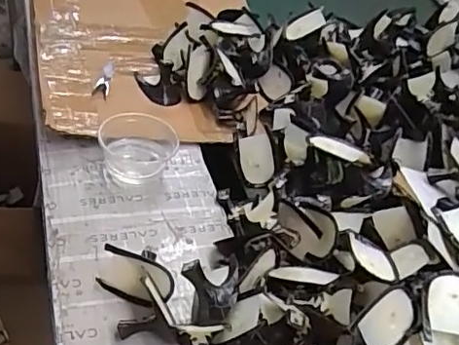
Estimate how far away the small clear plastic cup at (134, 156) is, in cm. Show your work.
Edges: (98, 143), (179, 143)
True span ≈ 9.5 cm
Apparent span = 179 − 98 = 81 px
Focal length ≈ 550 px
Depth = focal length × true span ÷ apparent span = 550 × 9.5 ÷ 81 = 64.5 cm
